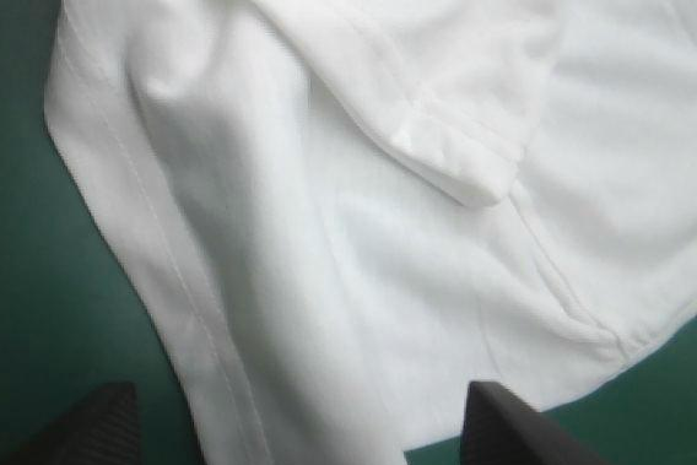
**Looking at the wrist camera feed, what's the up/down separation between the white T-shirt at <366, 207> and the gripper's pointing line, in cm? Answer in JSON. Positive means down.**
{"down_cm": -2.4}

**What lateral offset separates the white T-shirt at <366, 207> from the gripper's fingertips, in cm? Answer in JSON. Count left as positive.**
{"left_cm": -1.9}

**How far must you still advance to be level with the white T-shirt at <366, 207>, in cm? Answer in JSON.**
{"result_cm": 7.4}

